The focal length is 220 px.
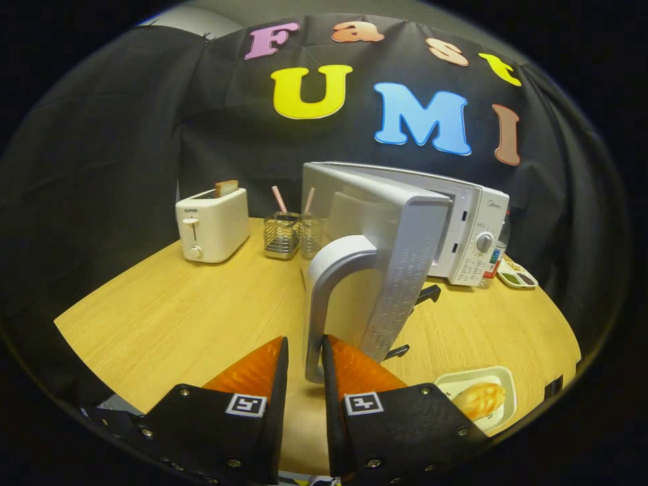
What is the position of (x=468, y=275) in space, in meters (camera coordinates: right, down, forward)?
(0.311, 0.074, 0.398)

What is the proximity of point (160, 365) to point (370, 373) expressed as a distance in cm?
28.6

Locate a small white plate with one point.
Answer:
(506, 378)

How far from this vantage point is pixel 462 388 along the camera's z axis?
18.3cm

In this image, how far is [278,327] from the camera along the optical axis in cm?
30.6

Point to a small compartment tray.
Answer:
(516,275)

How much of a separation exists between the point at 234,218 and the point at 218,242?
0.097 meters

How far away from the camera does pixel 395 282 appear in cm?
11.8

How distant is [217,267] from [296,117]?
652 mm

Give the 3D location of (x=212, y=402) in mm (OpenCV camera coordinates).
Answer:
(-41, 70, 55)

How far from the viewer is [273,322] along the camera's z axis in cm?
31.7

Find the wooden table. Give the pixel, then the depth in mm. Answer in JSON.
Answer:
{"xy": [173, 317], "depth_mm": 287}

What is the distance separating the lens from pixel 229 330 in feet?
0.941

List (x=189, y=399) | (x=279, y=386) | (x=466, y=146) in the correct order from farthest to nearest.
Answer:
1. (x=466, y=146)
2. (x=279, y=386)
3. (x=189, y=399)

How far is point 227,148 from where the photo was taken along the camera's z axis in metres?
0.761

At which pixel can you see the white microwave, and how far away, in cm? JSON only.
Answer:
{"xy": [471, 223], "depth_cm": 35.4}

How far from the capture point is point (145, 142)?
1.848ft

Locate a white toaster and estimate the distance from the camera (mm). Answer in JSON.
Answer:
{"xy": [211, 233], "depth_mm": 440}

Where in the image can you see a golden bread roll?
(479, 399)

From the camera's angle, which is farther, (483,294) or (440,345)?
(483,294)

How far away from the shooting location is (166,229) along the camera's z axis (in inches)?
31.64

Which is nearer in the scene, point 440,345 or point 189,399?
point 189,399

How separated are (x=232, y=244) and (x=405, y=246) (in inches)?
19.61
